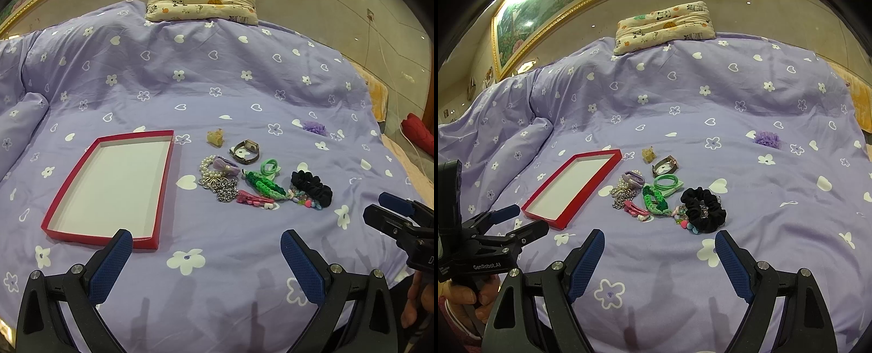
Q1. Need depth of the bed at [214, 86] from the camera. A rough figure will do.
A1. 57 centimeters

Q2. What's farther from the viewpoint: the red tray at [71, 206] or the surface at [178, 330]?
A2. the red tray at [71, 206]

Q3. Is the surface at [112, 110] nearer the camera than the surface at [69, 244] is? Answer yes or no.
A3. no

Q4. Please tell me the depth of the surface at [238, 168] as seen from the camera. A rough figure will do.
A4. 31 centimeters

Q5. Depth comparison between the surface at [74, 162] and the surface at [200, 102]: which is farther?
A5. the surface at [200, 102]

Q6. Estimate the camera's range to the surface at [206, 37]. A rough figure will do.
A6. 50 centimeters

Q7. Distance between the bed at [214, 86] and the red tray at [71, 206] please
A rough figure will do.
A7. 56 centimeters

